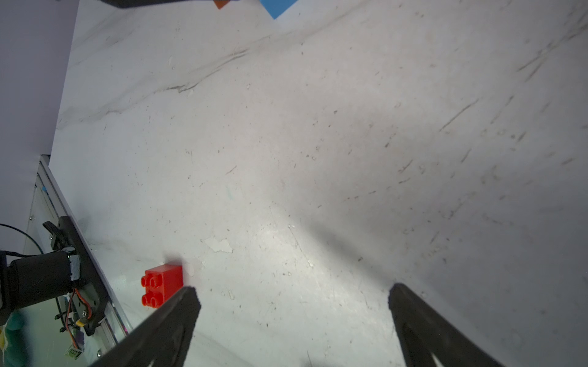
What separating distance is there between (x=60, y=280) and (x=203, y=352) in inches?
10.69

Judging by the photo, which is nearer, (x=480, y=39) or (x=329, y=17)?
(x=480, y=39)

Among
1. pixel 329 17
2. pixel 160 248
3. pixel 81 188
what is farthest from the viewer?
pixel 81 188

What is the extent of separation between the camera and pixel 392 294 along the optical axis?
9.3 cm

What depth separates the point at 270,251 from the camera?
157 mm

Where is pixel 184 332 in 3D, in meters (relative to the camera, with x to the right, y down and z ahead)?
(-0.045, 0.061, 0.088)

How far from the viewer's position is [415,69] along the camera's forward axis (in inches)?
4.52

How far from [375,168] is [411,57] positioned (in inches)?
2.39

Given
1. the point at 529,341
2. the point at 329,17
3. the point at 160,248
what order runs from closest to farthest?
the point at 529,341 → the point at 329,17 → the point at 160,248

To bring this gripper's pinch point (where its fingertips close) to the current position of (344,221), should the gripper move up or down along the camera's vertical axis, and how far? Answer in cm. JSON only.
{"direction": "up", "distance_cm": 2.6}

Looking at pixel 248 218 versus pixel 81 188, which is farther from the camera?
pixel 81 188

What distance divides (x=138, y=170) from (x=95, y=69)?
211mm

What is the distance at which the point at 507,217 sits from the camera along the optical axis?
9.5 cm

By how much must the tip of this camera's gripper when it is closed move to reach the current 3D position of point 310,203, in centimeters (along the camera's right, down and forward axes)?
(1.3, -3.5, 4.7)

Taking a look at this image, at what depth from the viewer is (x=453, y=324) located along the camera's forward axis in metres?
0.103

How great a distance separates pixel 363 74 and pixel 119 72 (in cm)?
33.6

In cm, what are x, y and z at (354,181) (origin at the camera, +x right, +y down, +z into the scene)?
(4.0, 0.1, 12.9)

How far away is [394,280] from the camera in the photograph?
116 millimetres

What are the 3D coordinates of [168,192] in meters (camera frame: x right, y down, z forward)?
(-0.131, 0.013, 0.223)

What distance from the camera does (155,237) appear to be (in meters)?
0.232

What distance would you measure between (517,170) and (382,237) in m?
0.066

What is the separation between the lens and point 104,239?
0.294 meters

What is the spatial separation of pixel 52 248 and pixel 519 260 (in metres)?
0.565

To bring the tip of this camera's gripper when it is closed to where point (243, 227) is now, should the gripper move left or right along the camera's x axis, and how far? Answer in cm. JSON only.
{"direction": "left", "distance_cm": 3.9}

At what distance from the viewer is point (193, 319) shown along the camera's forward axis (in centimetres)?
9.5

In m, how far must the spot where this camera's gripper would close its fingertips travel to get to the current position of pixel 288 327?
0.072

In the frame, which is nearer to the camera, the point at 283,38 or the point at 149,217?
the point at 283,38
